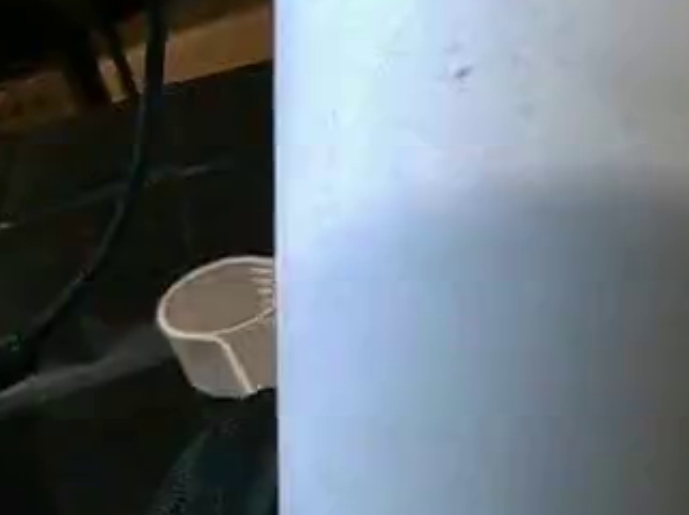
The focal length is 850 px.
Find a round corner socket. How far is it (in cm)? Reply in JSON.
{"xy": [222, 318], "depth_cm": 36.4}
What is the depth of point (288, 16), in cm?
6.3
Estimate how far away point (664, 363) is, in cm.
6.0
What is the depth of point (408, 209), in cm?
5.8
